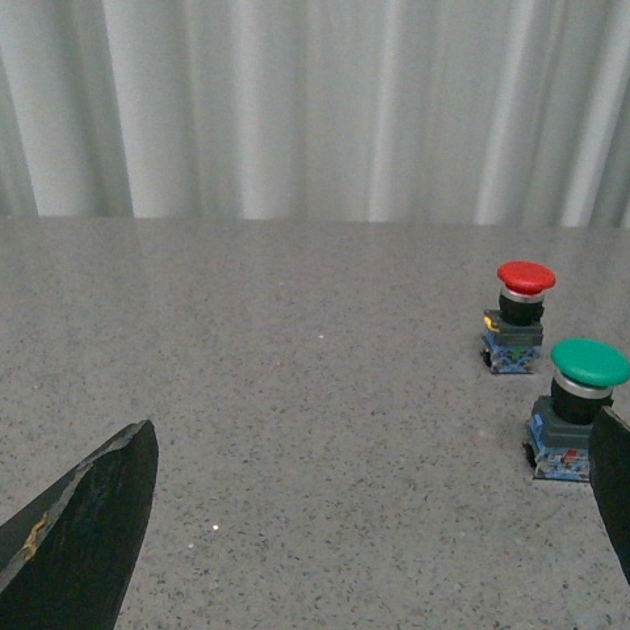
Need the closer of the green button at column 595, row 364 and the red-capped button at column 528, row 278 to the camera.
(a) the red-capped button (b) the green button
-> (b)
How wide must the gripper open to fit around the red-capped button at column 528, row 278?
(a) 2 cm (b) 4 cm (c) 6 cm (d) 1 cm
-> (b)
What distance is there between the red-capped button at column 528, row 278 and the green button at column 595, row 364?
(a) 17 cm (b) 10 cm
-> (b)
